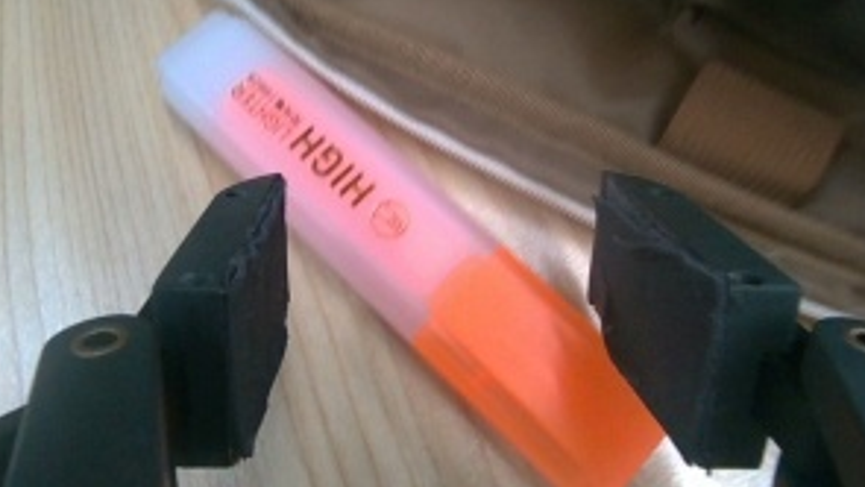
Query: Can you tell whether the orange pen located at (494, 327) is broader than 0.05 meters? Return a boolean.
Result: False
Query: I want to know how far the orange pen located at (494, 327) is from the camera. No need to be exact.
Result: Around 11 centimeters
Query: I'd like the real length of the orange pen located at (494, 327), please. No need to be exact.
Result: Around 12 centimeters
